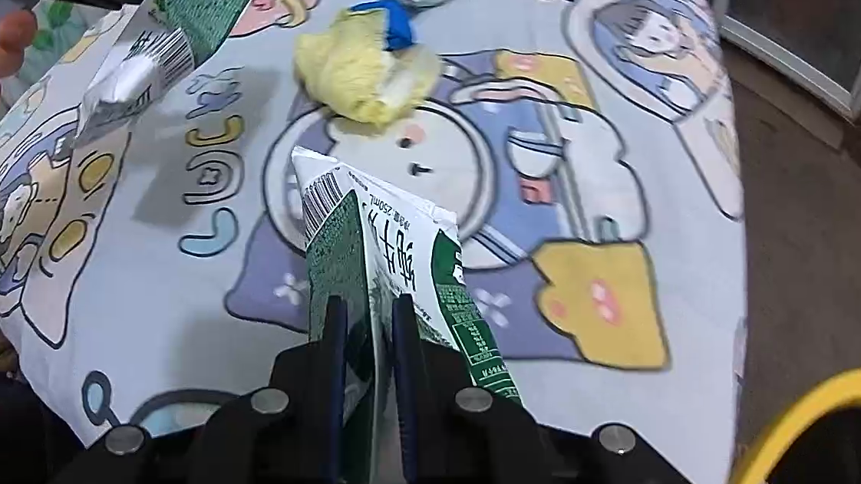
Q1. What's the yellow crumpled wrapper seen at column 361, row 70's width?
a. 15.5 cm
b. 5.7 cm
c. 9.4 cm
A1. c

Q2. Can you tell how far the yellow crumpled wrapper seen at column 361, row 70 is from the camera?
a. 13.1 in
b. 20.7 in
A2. a

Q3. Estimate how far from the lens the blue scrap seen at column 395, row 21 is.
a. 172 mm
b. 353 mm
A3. b

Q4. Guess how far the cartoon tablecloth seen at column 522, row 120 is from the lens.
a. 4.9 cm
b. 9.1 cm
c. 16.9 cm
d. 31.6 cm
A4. d

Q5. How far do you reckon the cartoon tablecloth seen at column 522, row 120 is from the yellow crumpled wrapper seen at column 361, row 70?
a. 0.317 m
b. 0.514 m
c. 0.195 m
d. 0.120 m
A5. d

